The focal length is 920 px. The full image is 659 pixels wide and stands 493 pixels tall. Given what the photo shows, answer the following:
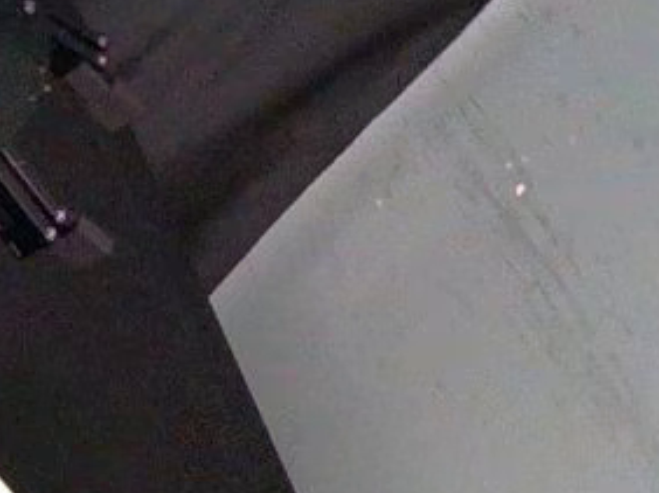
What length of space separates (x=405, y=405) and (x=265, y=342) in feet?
0.592

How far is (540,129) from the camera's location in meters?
0.872

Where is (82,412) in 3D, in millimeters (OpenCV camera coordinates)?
(-120, 81, 435)

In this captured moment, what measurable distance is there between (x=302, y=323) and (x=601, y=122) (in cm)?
32.8

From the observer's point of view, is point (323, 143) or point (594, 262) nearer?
point (594, 262)

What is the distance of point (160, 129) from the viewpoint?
0.922 meters

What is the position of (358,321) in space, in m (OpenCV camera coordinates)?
(0.027, 0.074, 0.909)

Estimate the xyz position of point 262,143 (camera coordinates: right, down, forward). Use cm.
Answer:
(-6.5, -9.5, 88.8)

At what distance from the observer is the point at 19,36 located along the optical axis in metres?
0.339

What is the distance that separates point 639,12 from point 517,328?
28.6 cm

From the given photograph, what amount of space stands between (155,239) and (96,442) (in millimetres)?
222

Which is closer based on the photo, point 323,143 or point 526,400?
point 526,400

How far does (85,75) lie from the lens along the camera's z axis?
1.248 ft

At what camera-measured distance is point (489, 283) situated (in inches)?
33.36

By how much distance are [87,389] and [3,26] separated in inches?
7.52

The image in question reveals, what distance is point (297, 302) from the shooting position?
0.955 metres

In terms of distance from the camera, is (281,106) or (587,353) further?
(281,106)

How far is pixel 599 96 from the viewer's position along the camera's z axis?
0.852 m

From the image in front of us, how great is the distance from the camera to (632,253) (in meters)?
0.791

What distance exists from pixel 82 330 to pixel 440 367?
436mm

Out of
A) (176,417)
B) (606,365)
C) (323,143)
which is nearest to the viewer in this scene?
(176,417)

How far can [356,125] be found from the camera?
86.3 centimetres

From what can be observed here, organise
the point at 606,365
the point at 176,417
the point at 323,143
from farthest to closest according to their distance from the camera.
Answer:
the point at 323,143 > the point at 606,365 > the point at 176,417
